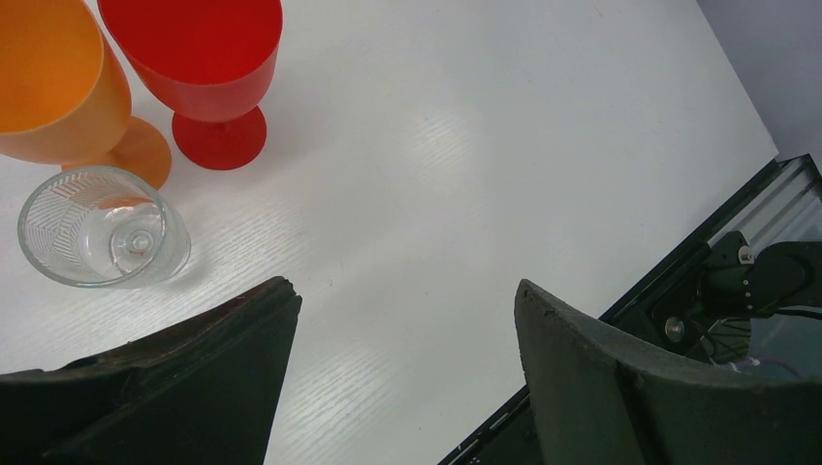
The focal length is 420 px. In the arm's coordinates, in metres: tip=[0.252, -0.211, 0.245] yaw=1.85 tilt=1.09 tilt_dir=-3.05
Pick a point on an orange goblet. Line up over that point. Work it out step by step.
Orange goblet: pixel (70, 126)
Where the gripper would land: (325, 299)
Offset right in the picture ≈ -0.138 m
Offset up in the picture ≈ 0.074 m
Picture right, in the arm's axes = (cos(yaw), sin(yaw)) = (cos(1.85), sin(1.85)) = (-0.276, 0.961)
Picture up, in the arm's axes = (-sin(yaw), cos(yaw)) = (-0.961, -0.276)
Move = offset right × picture right + offset up × picture up = -0.138 × (-0.276, 0.961) + 0.074 × (-0.961, -0.276) = (-0.033, -0.153) m
Target = tip + move = (0.252, -0.211) + (-0.033, -0.153) = (0.219, -0.364) m
Distance to move = √((-0.033)² + (-0.153)²) = 0.157 m
Lined up already (within 0.02 m)? 0.157 ≥ 0.02, so no
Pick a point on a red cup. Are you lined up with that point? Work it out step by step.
Red cup: pixel (198, 44)
Where the gripper would land: (325, 299)
Offset right in the picture ≈ -0.090 m
Offset up in the picture ≈ 0.131 m
Picture right, in the arm's axes = (cos(yaw), sin(yaw)) = (cos(1.85), sin(1.85)) = (-0.276, 0.961)
Picture up, in the arm's axes = (-sin(yaw), cos(yaw)) = (-0.961, -0.276)
Move = offset right × picture right + offset up × picture up = -0.090 × (-0.276, 0.961) + 0.131 × (-0.961, -0.276) = (-0.101, -0.123) m
Target = tip + move = (0.252, -0.211) + (-0.101, -0.123) = (0.151, -0.334) m
Distance to move = √((-0.101)² + (-0.123)²) = 0.159 m
Lined up (within 0.02 m)? 0.159 ≥ 0.02, so no
